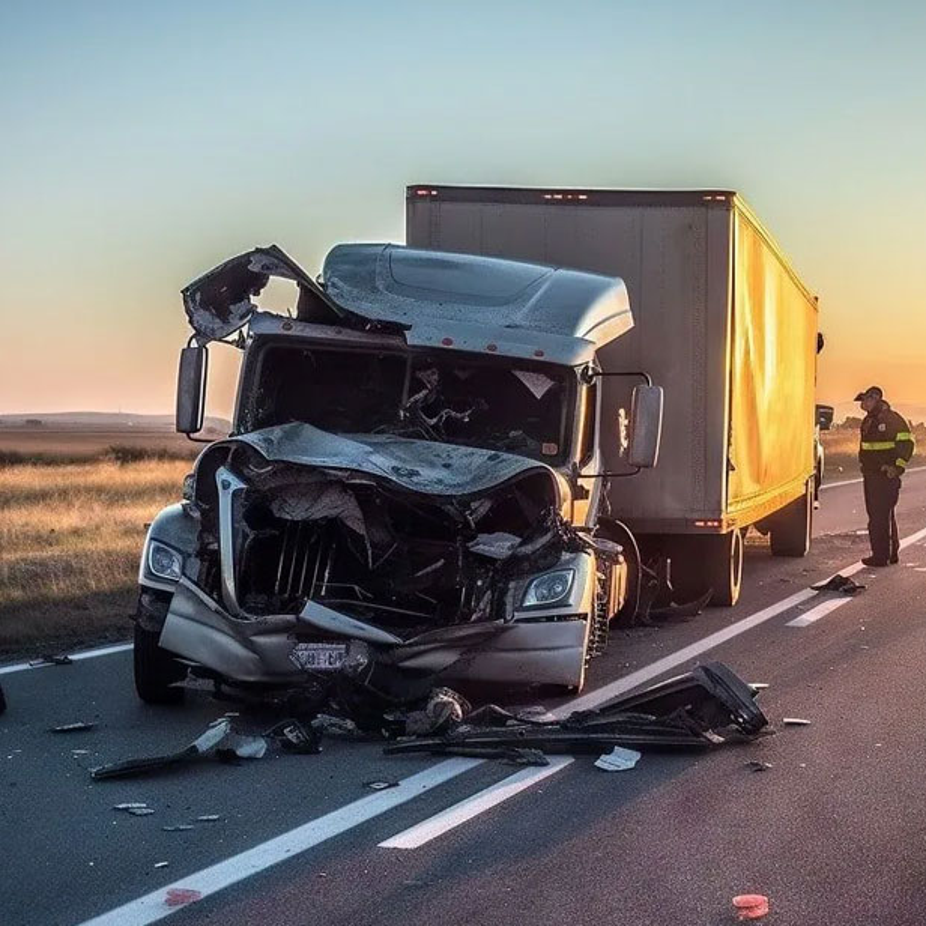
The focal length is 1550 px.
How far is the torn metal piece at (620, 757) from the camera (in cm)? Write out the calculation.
Endpoints: (598, 757), (637, 765)
Actual size ≈ 17.9 cm
Size in pixels = sqrt((637 - 598)^2 + (765 - 757)^2) = 40 px
Depth = focal length * actual size / size in pixels = 1550 * 17.9 / 40 = 693.6 cm
